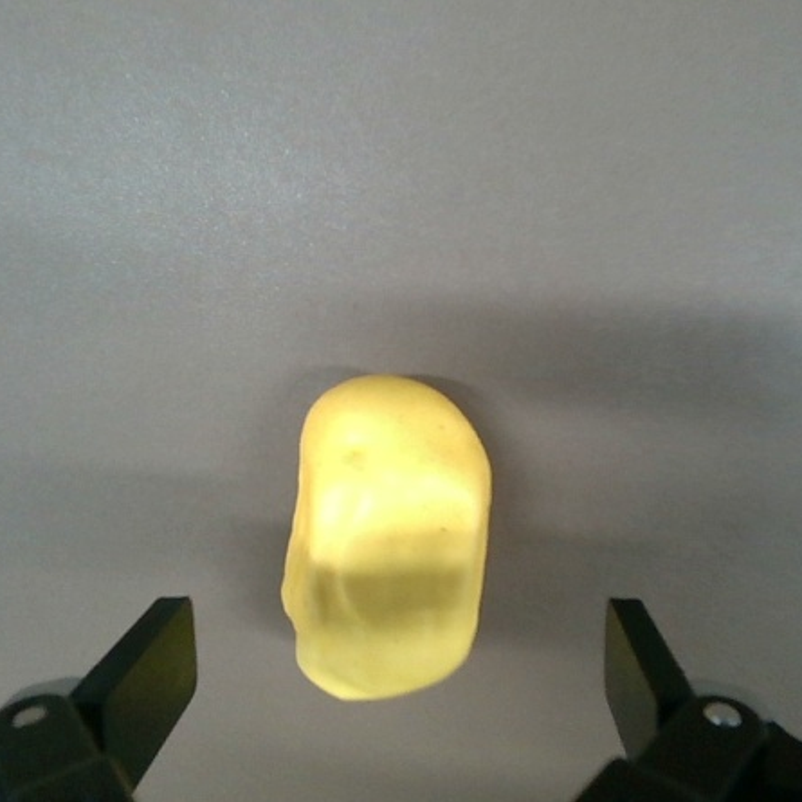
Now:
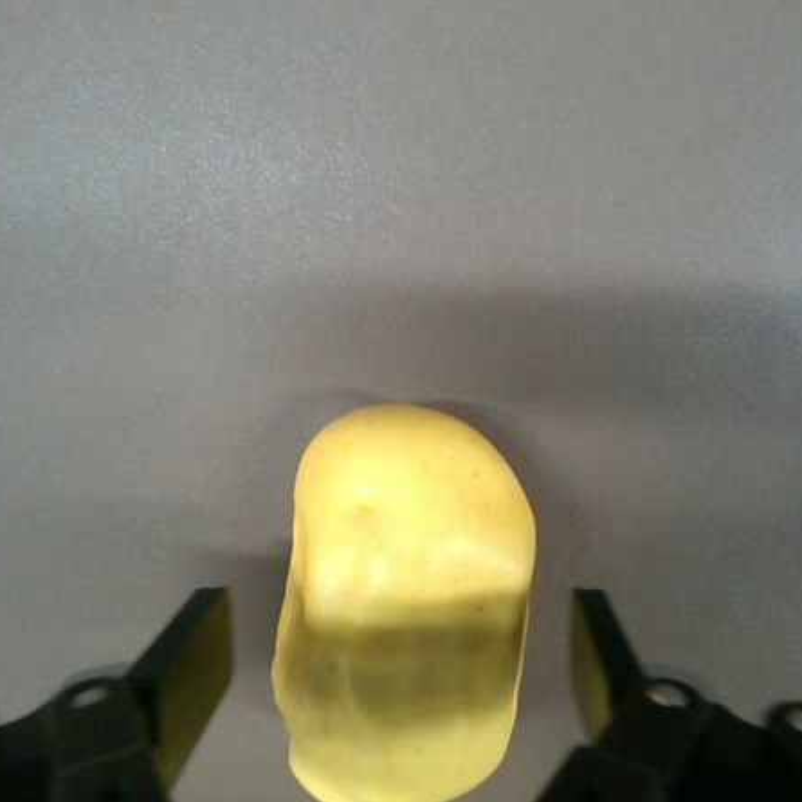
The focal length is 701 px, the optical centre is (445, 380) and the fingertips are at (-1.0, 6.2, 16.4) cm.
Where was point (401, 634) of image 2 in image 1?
[382, 551]
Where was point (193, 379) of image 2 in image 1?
[215, 358]
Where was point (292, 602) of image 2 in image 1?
[299, 528]
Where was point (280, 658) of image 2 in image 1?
[288, 573]
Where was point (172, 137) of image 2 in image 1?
[202, 163]
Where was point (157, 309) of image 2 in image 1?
[189, 301]
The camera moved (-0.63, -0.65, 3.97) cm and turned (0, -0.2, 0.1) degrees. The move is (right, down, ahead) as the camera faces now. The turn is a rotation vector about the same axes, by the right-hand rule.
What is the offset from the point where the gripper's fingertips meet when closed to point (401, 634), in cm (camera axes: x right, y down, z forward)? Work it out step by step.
In image 1: (382, 551)
Lens distortion: small
Without the rotation = (382, 551) rotated by (0, 0.2, -0.1) degrees = (385, 551)
Disparity in y = 551 - 634 = -83 px
Pixels from centre = 551 - 380 = 171 px
Depth = (focal length * move down - pixels from centre * move ahead) / disparity = (701 * (-0.65) - 171 * 3.97) / (-83) = (-455.65 - 678.87) / (-83) = -1134.52 / (-83) = 13.7 cm
Right of the camera = (x - centre x) * depth / focal length = (401 - 445) * 13.7 / 701 = -0.9 cm
Down from the camera = (y - centre y) * depth / focal length = (634 - 380) * 13.7 / 701 = 5.0 cm
Offset = (right, down, depth) - fingertips = (-0.9, 5.0, 13.7) - (-1.0, 6.2, 16.4) = (0.1, -1.2, -2.7) cm
Between the fingers? maybe
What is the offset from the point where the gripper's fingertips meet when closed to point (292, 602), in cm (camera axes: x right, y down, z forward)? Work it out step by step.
In image 1: (299, 528)
Lens distortion: small
Without the rotation = (299, 528) rotated by (0, 0.2, -0.1) degrees = (302, 528)
Disparity in y = 528 - 602 = -74 px
Pixels from centre = 528 - 380 = 148 px
Depth = (focal length * move down - pixels from centre * move ahead) / disparity = (701 * (-0.65) - 148 * 3.97) / (-74) = (-455.65 - 587.56) / (-74) = -1043.21 / (-74) = 14.1 cm
Right of the camera = (x - centre x) * depth / focal length = (292 - 445) * 14.1 / 701 = -3.1 cm
Down from the camera = (y - centre y) * depth / focal length = (602 - 380) * 14.1 / 701 = 4.5 cm
Offset = (right, down, depth) - fingertips = (-3.1, 4.5, 14.1) - (-1.0, 6.2, 16.4) = (-2.1, -1.7, -2.3) cm
Between the fingers? no
